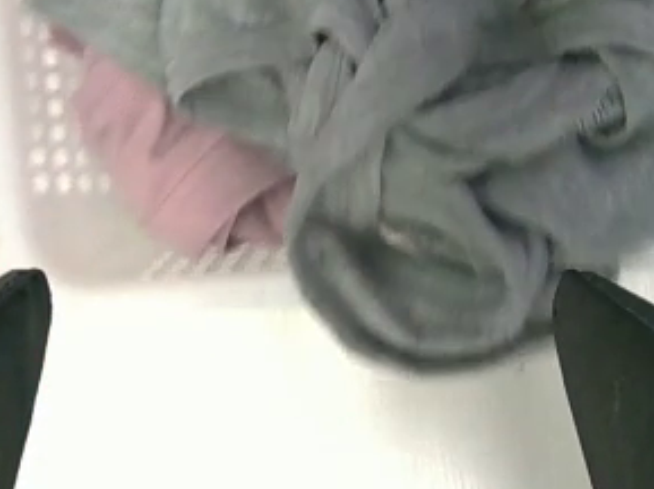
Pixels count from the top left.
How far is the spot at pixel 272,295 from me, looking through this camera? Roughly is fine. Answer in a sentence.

The camera is separated from the spot at pixel 272,295 by 32 centimetres.

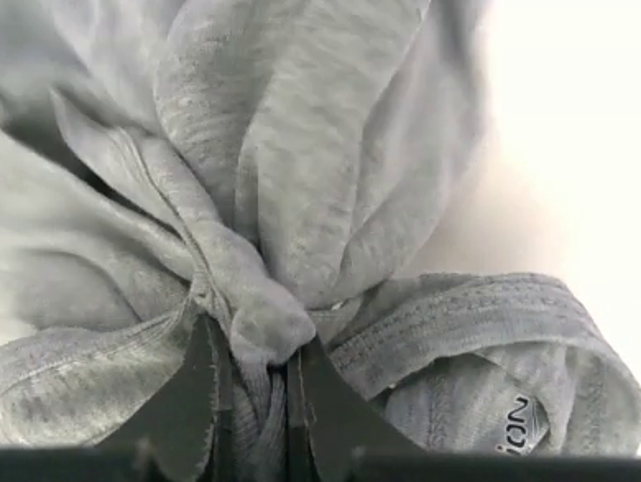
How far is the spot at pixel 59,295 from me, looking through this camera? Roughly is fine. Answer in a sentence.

The camera is separated from the spot at pixel 59,295 by 20 centimetres.

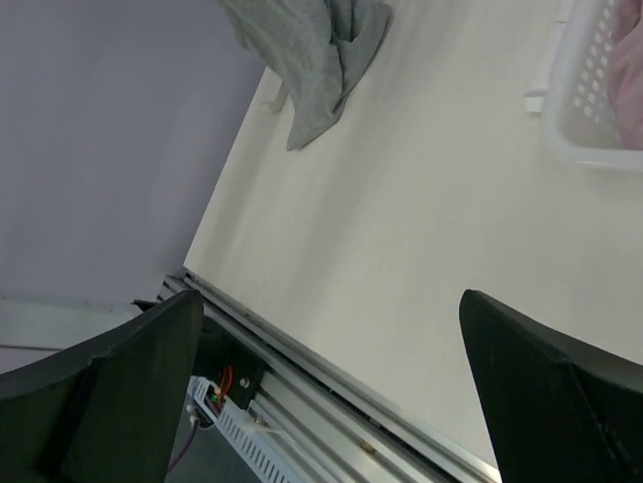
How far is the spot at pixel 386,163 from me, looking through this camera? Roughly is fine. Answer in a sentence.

The camera is separated from the spot at pixel 386,163 by 57 centimetres.

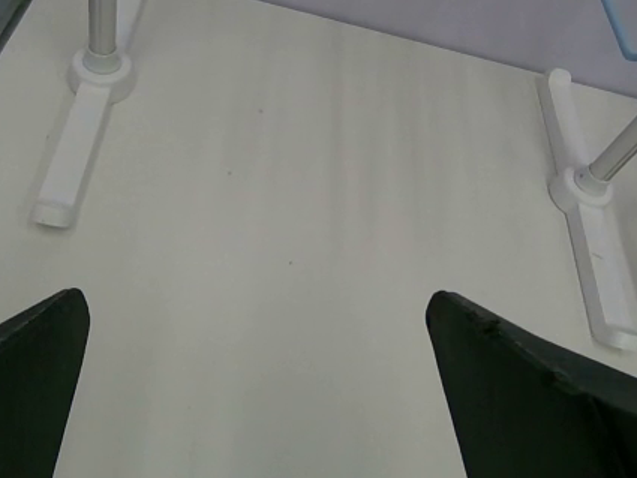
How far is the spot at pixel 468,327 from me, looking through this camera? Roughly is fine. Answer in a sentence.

The camera is separated from the spot at pixel 468,327 by 13 centimetres.

